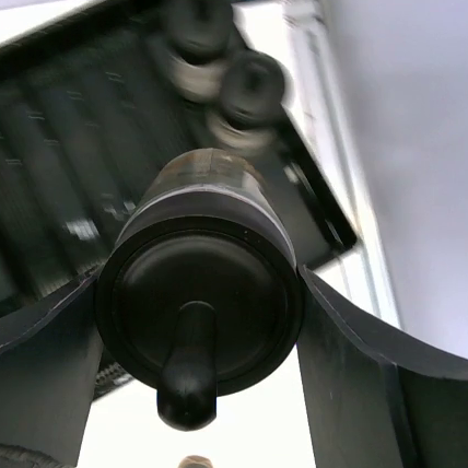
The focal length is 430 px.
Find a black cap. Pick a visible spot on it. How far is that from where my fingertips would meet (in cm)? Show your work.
Where the fingertips would meet: at (201, 276), depth: about 14.9 cm
Black cap: at (199, 13), depth: about 34.4 cm
Ahead = object depth - fingertip depth = 34.4 - 14.9 = 19.5 cm
Right of the fingertips: about -1.0 cm
Down from the fingertips: about -19.0 cm
Total distance = sqrt(ahead^2 + right^2 + down^2) = sqrt(19.5^2 + (-1.0)^2 + (-19.0)^2) = 27.2 cm
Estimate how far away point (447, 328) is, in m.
0.39
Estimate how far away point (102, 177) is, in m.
0.43
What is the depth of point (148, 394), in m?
0.42
